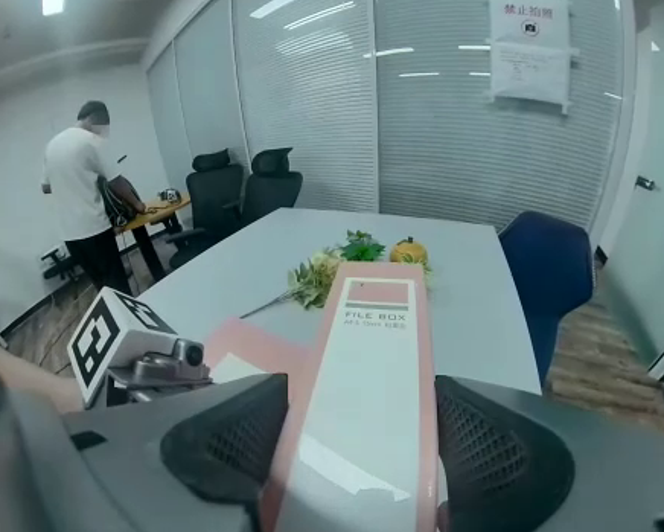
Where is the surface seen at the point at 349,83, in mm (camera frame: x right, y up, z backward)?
(70, 950, -1003)

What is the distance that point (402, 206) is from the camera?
1202 millimetres

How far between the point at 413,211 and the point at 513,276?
61.7 centimetres

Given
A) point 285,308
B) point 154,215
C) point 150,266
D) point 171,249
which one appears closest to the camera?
point 285,308

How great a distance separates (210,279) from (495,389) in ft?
2.380

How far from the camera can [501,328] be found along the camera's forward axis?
381 millimetres

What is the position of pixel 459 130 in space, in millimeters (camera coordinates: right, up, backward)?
(559, 615, -846)

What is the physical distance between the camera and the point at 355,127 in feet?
3.662

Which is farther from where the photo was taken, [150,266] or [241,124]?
[150,266]

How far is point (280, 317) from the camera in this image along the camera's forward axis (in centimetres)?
49.4

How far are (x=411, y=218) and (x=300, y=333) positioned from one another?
0.669 m

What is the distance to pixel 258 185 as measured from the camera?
4.589 ft

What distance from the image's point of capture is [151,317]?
0.179 metres

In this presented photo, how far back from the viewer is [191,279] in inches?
26.41

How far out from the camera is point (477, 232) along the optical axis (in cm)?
73.4

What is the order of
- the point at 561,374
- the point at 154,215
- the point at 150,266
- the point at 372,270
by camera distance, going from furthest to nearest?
1. the point at 150,266
2. the point at 154,215
3. the point at 561,374
4. the point at 372,270

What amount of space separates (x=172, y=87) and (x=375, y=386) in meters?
3.251

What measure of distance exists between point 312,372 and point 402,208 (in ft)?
4.055

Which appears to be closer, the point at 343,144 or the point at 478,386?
the point at 478,386

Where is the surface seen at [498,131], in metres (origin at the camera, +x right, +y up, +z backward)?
(0.703, 0.582, -0.749)

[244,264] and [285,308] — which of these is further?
[244,264]

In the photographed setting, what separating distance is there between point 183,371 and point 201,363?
0.80 inches

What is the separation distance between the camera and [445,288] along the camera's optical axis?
1.665 ft
